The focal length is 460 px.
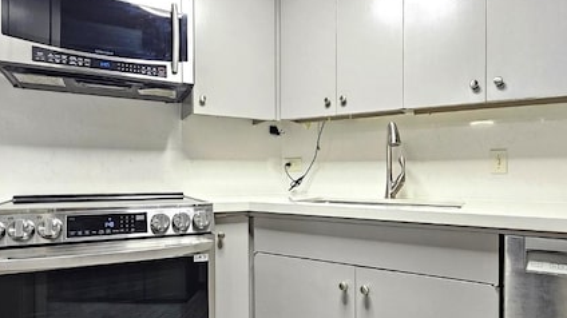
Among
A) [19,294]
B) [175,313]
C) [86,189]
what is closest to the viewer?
[19,294]

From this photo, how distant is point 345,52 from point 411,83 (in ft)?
1.33

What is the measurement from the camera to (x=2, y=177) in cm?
205

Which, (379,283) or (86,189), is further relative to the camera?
(86,189)

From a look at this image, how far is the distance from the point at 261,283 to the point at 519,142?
1.30 metres

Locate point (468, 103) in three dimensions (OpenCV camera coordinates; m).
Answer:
(0.76, -0.23, 1.88)

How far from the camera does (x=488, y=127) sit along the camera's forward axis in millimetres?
2084

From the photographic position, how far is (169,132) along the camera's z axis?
2.52 metres

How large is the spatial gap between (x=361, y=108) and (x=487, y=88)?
23.2 inches

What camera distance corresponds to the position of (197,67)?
7.59ft

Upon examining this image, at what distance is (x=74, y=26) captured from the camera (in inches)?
74.2

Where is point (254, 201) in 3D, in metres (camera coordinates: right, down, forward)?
(-0.13, 0.19, 2.09)

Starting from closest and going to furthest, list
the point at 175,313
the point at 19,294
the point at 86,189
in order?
the point at 19,294, the point at 175,313, the point at 86,189

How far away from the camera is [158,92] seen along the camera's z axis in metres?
2.26

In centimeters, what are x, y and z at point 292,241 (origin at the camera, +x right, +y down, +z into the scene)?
(4, 36, 197)

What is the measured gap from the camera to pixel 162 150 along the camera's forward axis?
2.50 metres

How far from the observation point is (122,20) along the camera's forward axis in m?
1.99

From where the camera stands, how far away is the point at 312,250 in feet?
6.21

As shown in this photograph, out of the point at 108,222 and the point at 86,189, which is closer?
the point at 108,222

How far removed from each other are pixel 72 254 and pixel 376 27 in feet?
5.27

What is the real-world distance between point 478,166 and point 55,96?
201 cm

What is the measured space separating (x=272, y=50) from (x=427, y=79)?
37.0 inches

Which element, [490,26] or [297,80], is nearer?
[490,26]
